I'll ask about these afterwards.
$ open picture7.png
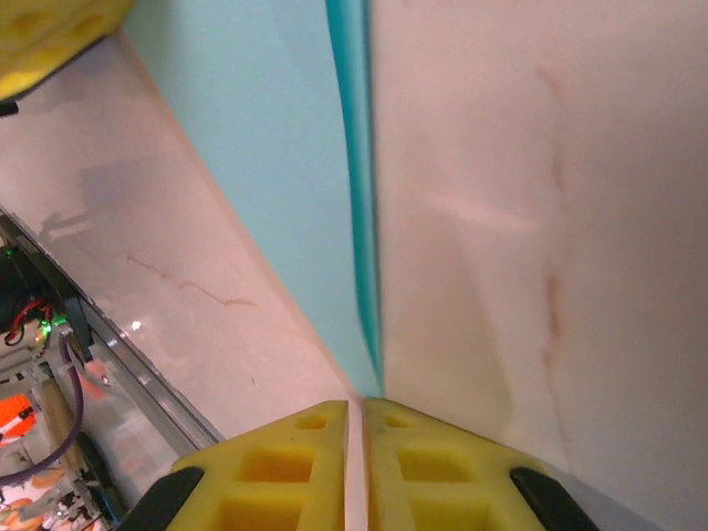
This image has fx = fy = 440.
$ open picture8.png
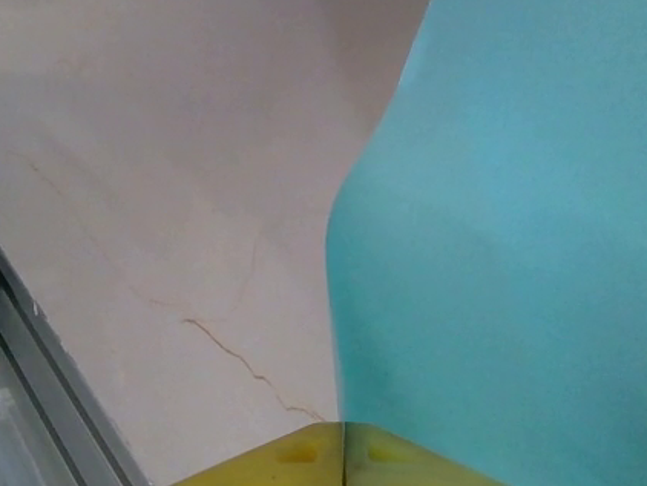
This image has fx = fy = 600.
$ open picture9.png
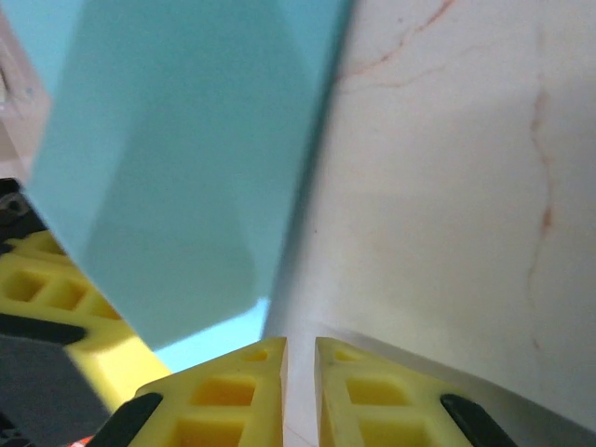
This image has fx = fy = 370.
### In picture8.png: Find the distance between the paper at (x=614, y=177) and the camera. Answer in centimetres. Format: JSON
{"estimate_cm": 9.8}

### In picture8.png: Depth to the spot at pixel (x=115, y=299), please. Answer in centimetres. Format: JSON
{"estimate_cm": 21.9}

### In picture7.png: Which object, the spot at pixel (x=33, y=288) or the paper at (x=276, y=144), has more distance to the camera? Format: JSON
{"estimate": "spot at pixel (x=33, y=288)"}

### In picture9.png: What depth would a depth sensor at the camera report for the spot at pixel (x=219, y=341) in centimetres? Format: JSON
{"estimate_cm": 10.5}

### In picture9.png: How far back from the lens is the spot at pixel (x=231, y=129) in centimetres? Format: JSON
{"estimate_cm": 8.1}

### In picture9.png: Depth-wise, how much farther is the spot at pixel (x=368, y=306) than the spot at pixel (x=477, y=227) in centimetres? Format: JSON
{"estimate_cm": 2.9}

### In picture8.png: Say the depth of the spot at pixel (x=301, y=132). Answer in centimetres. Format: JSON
{"estimate_cm": 14.8}

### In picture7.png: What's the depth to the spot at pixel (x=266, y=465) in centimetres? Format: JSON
{"estimate_cm": 7.3}

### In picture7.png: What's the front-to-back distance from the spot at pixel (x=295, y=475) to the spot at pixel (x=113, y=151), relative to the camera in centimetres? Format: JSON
{"estimate_cm": 7.4}

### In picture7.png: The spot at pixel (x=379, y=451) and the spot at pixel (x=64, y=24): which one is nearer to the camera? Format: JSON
{"estimate": "spot at pixel (x=379, y=451)"}

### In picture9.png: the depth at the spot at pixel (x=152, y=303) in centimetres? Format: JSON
{"estimate_cm": 9.7}

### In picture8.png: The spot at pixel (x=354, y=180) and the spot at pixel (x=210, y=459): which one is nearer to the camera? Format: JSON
{"estimate": "spot at pixel (x=354, y=180)"}

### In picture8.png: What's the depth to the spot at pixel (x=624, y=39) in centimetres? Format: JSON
{"estimate_cm": 9.6}

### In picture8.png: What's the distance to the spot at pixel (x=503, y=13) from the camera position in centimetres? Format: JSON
{"estimate_cm": 11.0}

